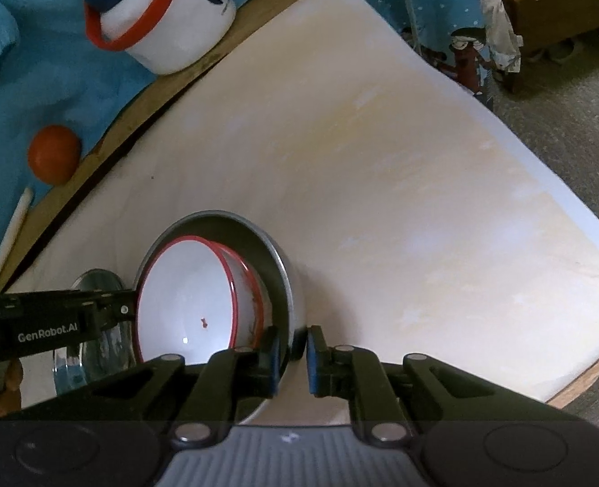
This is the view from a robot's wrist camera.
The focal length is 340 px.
(1) between the pale cream mat at x=400, y=165 and point x=89, y=422 which is further from camera
Solution: the pale cream mat at x=400, y=165
(2) between point x=363, y=220 and point x=530, y=32 which is further from camera
Solution: point x=530, y=32
(3) between point x=73, y=267 and point x=499, y=191 which is further from camera
Solution: point x=73, y=267
(4) between point x=84, y=27 and point x=429, y=116 which is further from camera
Solution: point x=84, y=27
(5) Next, the distance between the pale cream mat at x=400, y=165 and point x=84, y=27.
Solution: 35.3 cm
(6) how far away is point x=363, y=220 from point x=89, y=422
Solution: 17.7 cm
(7) how far away is point x=530, y=32 from point x=499, y=191
Solution: 109.1 cm
(8) Roughly how far is point x=73, y=267 from point x=429, y=116 in the actual scene?
Solution: 41.1 cm
